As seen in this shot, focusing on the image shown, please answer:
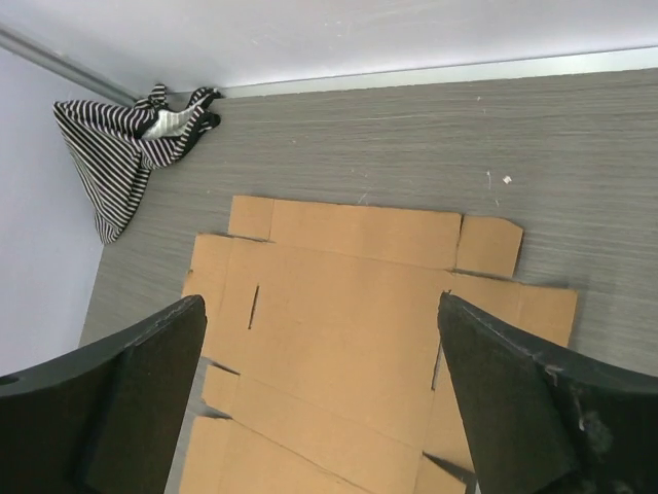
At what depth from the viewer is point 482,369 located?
10.8 cm

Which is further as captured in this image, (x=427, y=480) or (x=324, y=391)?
(x=324, y=391)

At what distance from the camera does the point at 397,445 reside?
409 mm

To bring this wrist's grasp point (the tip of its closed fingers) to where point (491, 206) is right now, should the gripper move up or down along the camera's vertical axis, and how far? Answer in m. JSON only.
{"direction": "up", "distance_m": 0.063}

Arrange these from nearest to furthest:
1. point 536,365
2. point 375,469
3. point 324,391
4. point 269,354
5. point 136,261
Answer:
point 536,365, point 375,469, point 324,391, point 269,354, point 136,261

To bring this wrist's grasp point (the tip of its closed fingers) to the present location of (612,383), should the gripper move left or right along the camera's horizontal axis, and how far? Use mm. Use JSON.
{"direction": "right", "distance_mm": 50}

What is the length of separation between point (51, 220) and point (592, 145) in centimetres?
85.4

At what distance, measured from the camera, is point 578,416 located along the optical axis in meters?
0.067

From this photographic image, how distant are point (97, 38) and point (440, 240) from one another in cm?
59.9

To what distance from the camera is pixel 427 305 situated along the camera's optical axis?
0.417 meters

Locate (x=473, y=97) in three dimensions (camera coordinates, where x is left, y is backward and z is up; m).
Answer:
(-0.159, -0.426, 0.164)

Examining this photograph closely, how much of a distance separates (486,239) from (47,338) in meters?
0.820

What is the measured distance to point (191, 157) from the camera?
0.678 m

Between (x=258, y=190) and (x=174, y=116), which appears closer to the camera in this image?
(x=258, y=190)

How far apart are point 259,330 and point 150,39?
444mm

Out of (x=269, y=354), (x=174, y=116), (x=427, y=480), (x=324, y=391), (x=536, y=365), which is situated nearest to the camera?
(x=536, y=365)

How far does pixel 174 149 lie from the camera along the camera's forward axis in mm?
675

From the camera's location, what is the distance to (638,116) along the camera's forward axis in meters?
0.343

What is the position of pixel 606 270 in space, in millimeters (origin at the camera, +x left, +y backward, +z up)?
(-239, -338, -16)

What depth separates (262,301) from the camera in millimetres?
539

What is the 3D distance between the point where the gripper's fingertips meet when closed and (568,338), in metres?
0.293

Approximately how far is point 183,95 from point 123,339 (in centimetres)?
72.8

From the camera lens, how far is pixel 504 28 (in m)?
0.378

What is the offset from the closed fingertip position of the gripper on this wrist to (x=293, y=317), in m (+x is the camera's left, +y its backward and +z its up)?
(0.035, -0.357, -0.064)

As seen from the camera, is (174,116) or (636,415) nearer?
(636,415)

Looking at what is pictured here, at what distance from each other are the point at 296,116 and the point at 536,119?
1.000 feet

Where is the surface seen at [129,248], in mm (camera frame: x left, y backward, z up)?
(358, -739, 6)
